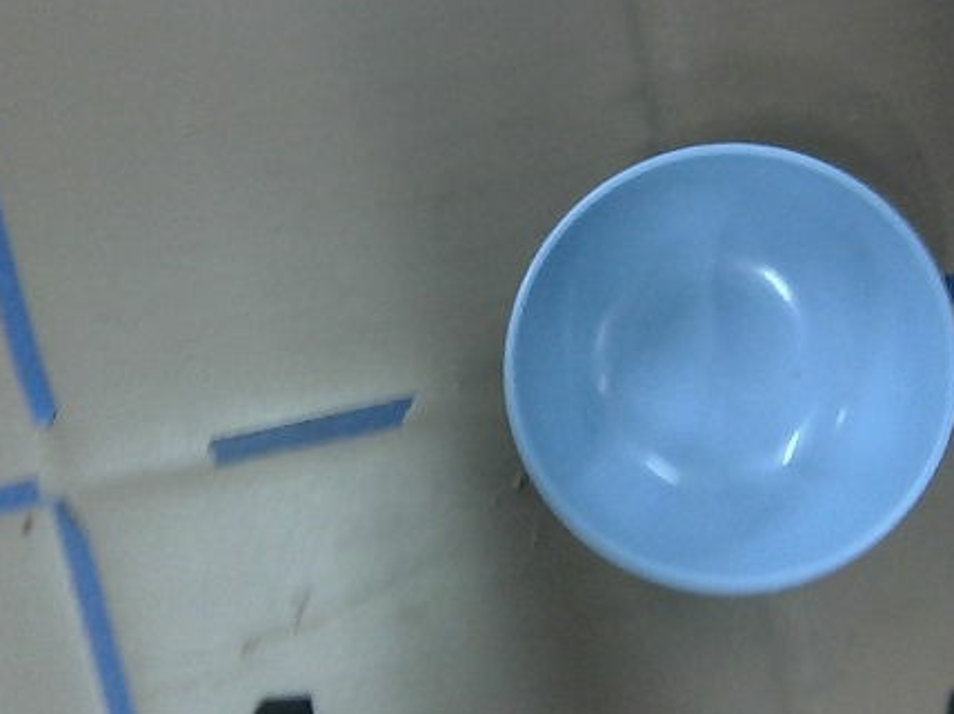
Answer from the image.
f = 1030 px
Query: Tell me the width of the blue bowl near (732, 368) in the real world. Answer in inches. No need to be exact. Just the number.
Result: 5
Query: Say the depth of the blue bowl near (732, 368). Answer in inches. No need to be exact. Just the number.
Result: 14
